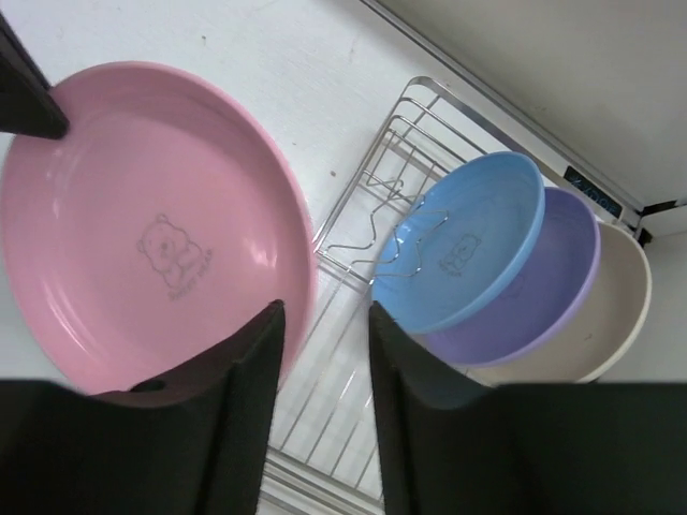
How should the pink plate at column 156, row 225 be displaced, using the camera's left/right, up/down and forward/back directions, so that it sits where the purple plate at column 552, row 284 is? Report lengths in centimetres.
29.0 centimeters to the right / 4.0 centimeters down / 11.2 centimeters forward
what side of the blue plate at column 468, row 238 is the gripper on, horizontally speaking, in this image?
left
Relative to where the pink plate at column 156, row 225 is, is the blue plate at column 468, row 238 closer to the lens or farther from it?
farther
